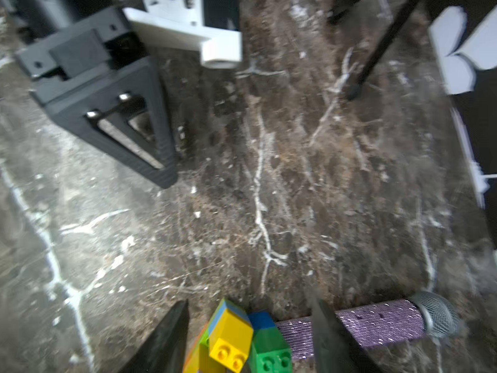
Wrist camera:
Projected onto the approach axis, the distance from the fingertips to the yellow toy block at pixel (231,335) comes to 5.6 cm.
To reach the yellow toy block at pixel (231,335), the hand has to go left.
